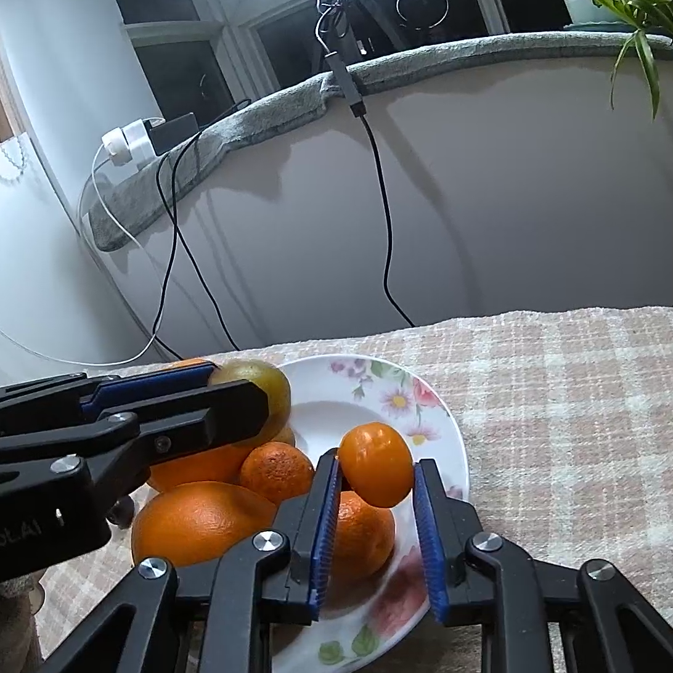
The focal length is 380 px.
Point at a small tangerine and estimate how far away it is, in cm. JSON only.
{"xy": [375, 464], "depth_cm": 11.4}
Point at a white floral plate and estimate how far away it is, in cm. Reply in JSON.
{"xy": [432, 415], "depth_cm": 17.1}
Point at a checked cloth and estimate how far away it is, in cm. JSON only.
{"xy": [646, 446], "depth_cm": 15.0}
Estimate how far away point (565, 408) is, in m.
0.184
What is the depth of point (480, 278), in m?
0.396
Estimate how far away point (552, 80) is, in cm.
22.5
